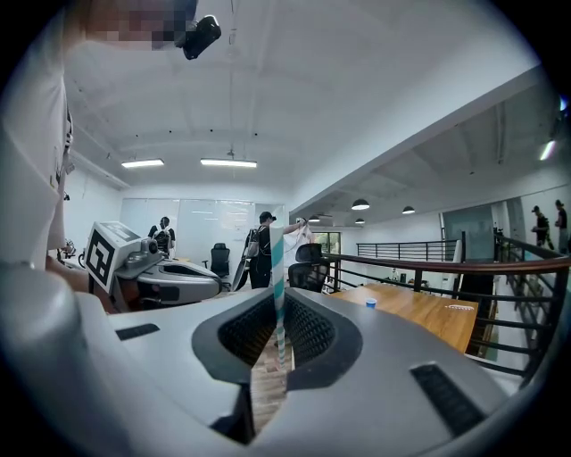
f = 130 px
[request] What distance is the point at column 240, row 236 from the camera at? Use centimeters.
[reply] Roughly 376.6 centimeters.
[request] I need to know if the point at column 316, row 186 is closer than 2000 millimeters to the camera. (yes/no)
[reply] No.
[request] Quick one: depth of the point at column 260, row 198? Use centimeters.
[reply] 399.0 centimeters.
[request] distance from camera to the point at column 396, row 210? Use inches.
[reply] It's roughly 216.5 inches from the lens.
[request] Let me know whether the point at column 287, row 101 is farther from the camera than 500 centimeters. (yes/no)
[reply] No.
